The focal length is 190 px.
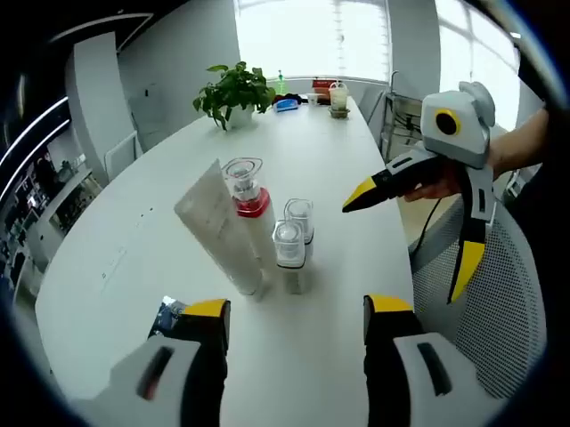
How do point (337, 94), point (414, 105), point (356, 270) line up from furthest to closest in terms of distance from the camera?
point (414, 105)
point (337, 94)
point (356, 270)

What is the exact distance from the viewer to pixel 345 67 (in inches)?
62.80

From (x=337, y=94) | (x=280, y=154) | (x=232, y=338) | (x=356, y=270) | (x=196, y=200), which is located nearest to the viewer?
(x=196, y=200)

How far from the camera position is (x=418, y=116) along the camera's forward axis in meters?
1.48

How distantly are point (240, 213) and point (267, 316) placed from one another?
0.468 ft

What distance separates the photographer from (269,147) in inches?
23.80

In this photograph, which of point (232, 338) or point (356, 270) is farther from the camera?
point (356, 270)

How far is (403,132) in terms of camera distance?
65.46 inches

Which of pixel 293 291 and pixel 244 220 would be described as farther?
pixel 293 291

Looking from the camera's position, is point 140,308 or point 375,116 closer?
point 140,308

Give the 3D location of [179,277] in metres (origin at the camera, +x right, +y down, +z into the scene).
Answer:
(-0.187, 0.111, 0.269)

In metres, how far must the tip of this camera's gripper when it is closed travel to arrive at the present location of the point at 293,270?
0.06

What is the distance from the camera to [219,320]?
0.08 m

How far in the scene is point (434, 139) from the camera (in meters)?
0.14

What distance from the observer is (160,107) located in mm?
2126

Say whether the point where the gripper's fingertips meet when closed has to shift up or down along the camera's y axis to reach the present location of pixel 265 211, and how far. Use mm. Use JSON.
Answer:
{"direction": "up", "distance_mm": 52}

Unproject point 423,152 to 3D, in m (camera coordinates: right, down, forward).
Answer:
(0.161, -0.072, 0.174)

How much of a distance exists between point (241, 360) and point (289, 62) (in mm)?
2466

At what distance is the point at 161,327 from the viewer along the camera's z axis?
0.20 metres

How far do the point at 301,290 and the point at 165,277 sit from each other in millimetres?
239

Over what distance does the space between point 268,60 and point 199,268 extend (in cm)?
239.2

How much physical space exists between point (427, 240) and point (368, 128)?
637 millimetres

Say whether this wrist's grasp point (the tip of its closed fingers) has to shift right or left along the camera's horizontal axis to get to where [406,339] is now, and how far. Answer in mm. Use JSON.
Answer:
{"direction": "right", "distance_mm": 52}

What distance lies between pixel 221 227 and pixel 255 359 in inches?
6.82

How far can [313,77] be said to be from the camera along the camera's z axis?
1.76 meters

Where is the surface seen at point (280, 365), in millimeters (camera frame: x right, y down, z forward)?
(-10, 184, 171)

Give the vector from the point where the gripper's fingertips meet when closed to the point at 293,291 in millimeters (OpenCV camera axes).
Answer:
(9, 54, 109)
